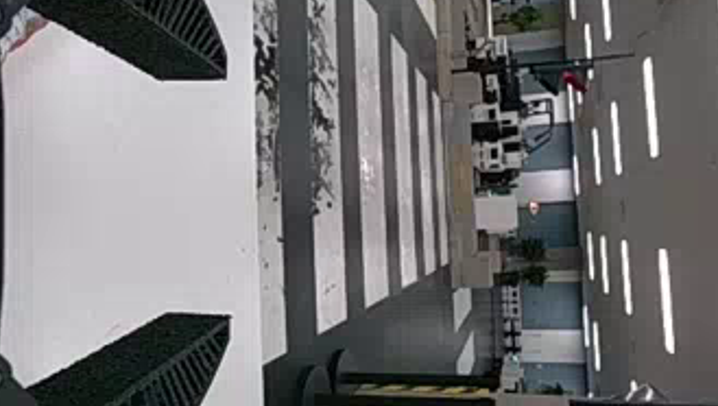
Query: Which of the surface at (642, 88) and the surface at (313, 18) is the camera farther from?
Result: surface at (642, 88)
Query: the depth at the surface at (396, 184)? Measure in feet. Just the number.
Result: 13.3
Query: Could you tell me how far apart the surface at (396, 184) and the surface at (334, 330) really are? Measure in feet. Just the number.
Result: 5.5
Query: By how much does the camera's distance to the surface at (334, 330) exceed its distance to the surface at (77, 177)? Measure in feet. Just the number.
Result: 7.6
Query: what is distance of the surface at (492, 53) to the camera
Measure in feet. Just the number.
Result: 28.3
Query: How distant is the surface at (642, 88) from the surface at (492, 53)? Measure in feet. Just the number.
Result: 10.2
Query: What's the range from the camera to the surface at (605, 164)? Measure in feet. Just the number.
Result: 29.6
